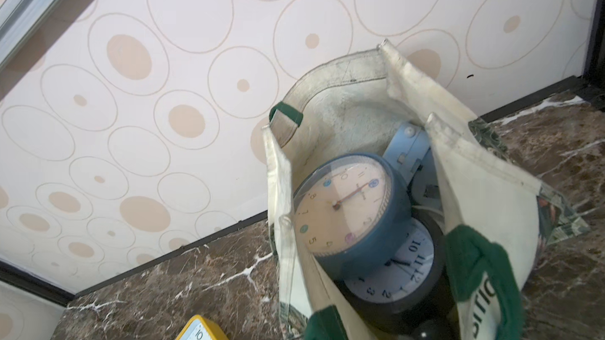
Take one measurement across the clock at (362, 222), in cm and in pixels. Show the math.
True size ~ 12.1 cm
Edge pixels: (320, 166), (389, 258)
Size in the image = sqrt((389 - 320)**2 + (258 - 166)**2) = 115 px
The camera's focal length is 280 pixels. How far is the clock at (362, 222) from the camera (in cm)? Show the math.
Depth = focal length * true size / size in the image = 280 * 12.1 / 115 = 29.5 cm
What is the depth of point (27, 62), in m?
0.390
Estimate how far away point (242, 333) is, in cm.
41.5
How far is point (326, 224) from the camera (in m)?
0.277
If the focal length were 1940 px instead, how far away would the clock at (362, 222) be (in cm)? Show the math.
Depth = focal length * true size / size in the image = 1940 * 12.1 / 115 = 204.1 cm
